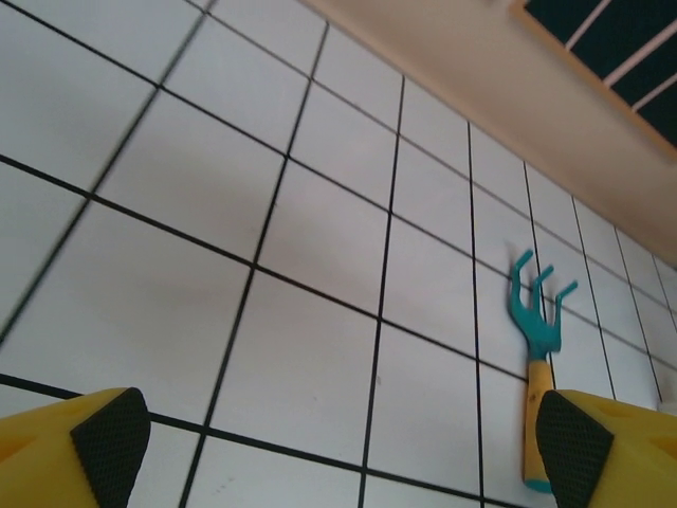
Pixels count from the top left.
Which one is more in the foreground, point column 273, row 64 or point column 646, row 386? Point column 273, row 64.
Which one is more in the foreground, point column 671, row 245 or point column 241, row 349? Point column 241, row 349.
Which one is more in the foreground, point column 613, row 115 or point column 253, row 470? Point column 253, row 470.
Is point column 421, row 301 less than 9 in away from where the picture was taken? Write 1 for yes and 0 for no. 0
